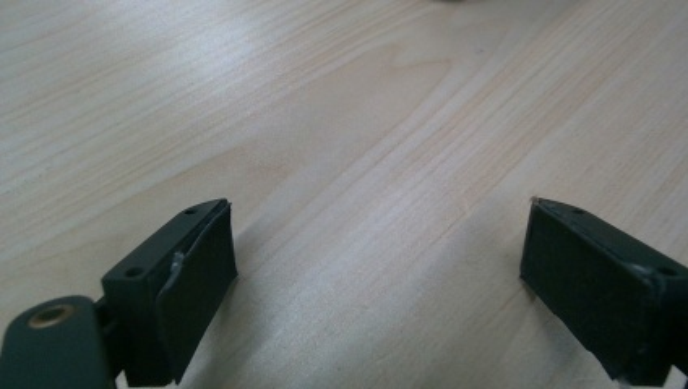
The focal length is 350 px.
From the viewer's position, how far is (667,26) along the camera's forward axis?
15.3 cm

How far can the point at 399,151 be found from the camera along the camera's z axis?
124 mm

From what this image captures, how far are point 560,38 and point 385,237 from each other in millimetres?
121

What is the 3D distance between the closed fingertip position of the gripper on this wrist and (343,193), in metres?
0.013

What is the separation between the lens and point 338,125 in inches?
5.10

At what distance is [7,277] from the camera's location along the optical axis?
10.4 centimetres

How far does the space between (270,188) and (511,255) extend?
80mm

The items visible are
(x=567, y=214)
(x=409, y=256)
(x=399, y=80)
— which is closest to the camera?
(x=567, y=214)

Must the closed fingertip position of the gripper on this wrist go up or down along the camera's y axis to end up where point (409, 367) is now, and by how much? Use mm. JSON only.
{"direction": "down", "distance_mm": 39}

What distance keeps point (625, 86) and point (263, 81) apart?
14.3cm

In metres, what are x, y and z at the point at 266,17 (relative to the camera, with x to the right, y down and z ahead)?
(-0.034, -0.079, 0.156)

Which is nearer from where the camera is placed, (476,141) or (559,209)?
(559,209)

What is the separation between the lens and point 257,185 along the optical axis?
118 millimetres

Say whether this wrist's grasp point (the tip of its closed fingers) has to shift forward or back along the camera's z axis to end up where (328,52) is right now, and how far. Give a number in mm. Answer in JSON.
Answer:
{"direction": "forward", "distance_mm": 33}

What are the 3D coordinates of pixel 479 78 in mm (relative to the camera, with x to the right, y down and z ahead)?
(54, -46, 140)

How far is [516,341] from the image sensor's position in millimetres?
97

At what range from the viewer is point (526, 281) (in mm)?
102

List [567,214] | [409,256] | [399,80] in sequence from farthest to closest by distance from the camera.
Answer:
[399,80], [409,256], [567,214]

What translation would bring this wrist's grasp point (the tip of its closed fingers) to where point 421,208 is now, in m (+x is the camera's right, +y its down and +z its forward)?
(0.015, -0.003, 0.001)

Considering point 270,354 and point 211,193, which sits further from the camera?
point 211,193

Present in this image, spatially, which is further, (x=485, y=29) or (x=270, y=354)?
(x=485, y=29)

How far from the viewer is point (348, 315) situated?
10.0 cm

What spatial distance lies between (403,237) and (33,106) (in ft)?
0.483

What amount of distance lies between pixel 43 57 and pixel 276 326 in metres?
0.150

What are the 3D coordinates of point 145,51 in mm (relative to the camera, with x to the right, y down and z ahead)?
(-84, -60, 147)

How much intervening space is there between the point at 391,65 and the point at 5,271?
0.148 meters

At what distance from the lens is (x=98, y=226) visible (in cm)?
11.2
